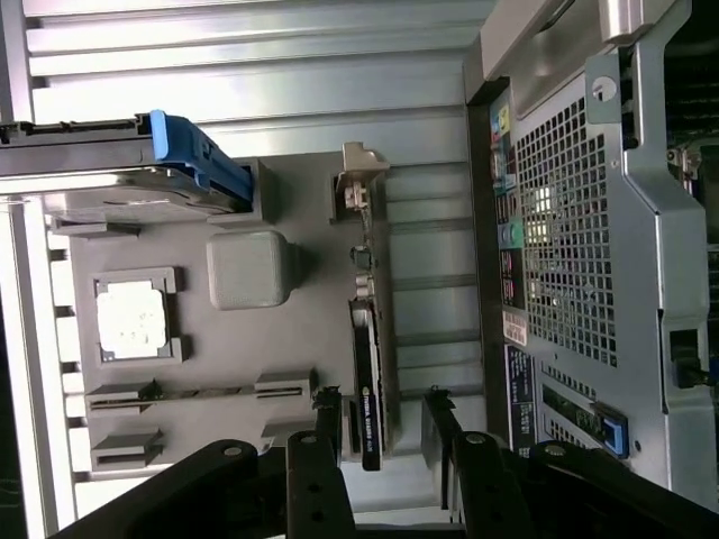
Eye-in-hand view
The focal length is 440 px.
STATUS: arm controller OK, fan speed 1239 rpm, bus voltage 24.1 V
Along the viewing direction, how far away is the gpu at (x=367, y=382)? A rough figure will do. about 23 centimetres
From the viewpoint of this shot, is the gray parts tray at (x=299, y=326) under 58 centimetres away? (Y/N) Y
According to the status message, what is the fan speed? The fan speed is 1239 rpm.
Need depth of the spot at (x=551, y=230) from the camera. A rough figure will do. about 22 centimetres
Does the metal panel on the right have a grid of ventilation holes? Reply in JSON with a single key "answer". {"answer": "yes"}
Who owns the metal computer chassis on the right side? The photo can't show who owns the chassis, so I can't tell.
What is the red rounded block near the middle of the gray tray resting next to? The rounded block isn't red; it is light gray, and it sits beside the square holder with a shiny silver piece in it.
